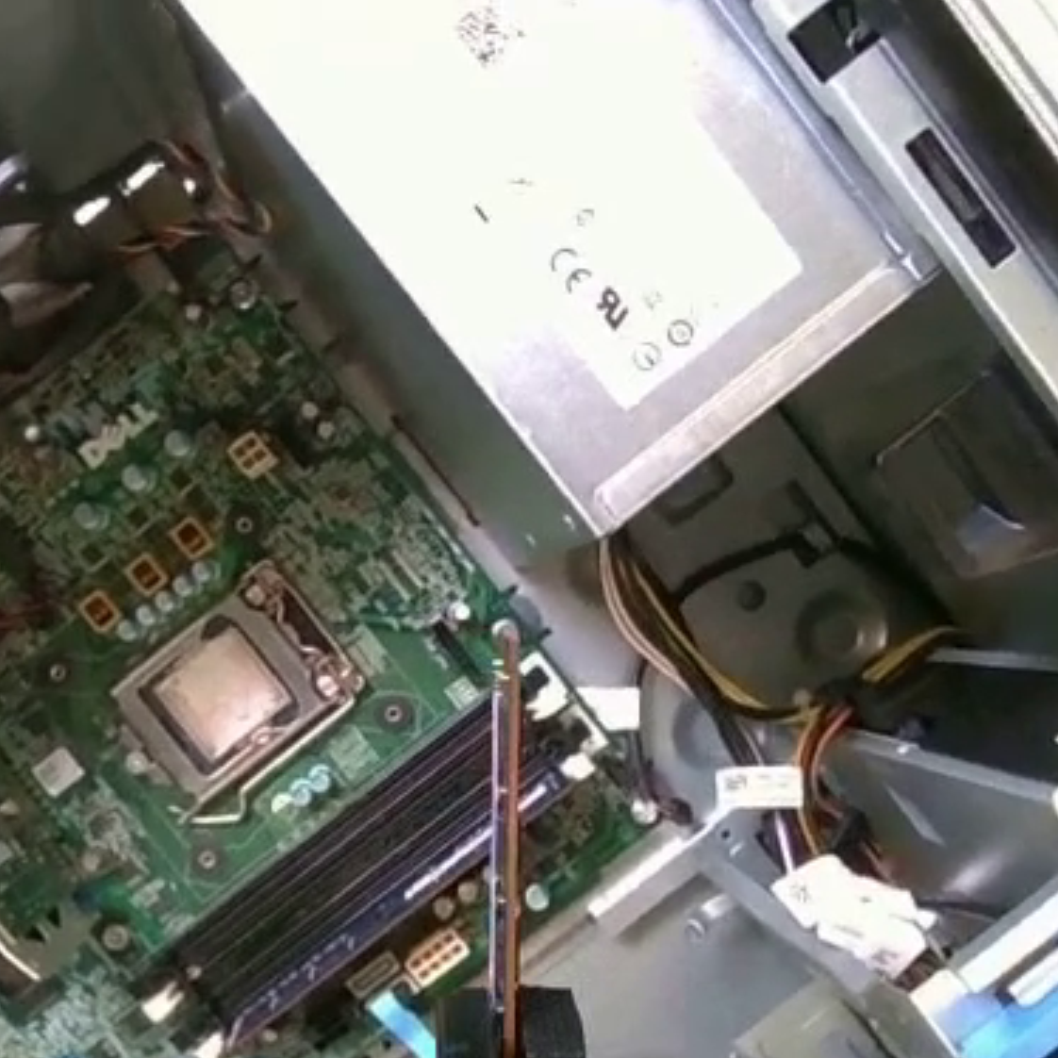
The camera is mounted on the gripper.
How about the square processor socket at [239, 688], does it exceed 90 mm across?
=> No.
